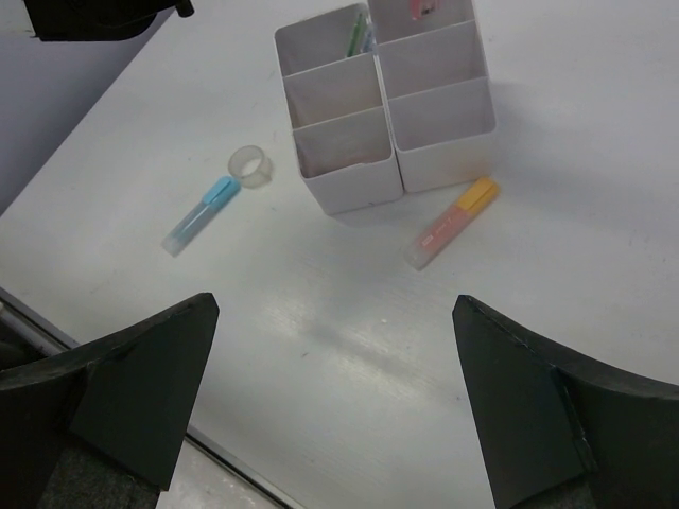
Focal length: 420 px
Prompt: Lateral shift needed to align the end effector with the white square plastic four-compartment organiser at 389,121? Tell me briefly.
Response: 4.2 centimeters to the right.

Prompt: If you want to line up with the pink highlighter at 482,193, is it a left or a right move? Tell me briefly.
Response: Right!

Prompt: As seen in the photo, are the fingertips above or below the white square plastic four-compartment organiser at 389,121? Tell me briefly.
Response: In the photo, the fingertips are below the white square plastic four-compartment organiser at 389,121.

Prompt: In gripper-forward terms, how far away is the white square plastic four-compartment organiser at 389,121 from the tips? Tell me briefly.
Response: Around 25.9 centimeters forward.

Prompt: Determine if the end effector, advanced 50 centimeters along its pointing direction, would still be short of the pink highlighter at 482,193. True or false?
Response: False.

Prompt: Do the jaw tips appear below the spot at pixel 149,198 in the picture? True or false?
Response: True.

